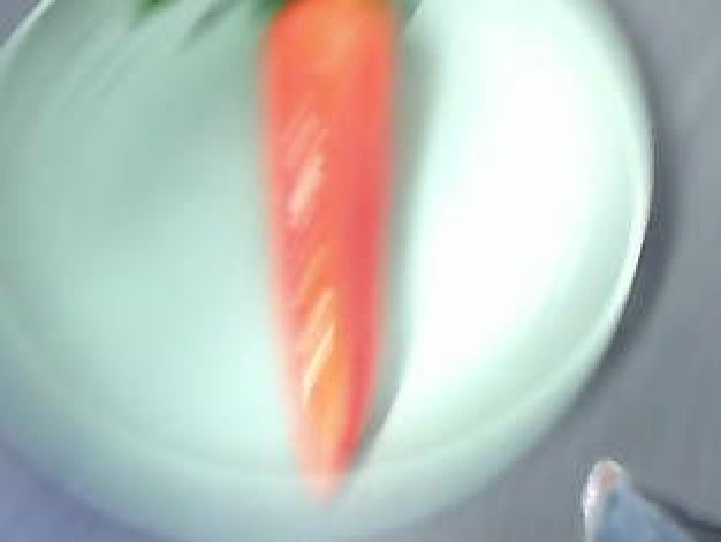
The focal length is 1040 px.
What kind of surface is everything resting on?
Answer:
A plain grey surface
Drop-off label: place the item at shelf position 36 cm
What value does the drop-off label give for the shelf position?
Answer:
The label gives a shelf position of 36 cm.
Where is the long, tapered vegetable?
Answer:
The orange carrot is on the pale green plate.
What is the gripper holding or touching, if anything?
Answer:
Nothing that can be seen
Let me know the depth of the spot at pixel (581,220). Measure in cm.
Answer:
29.6
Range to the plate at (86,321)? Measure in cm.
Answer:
31.0
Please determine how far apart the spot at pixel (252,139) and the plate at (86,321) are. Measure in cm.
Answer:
7.6
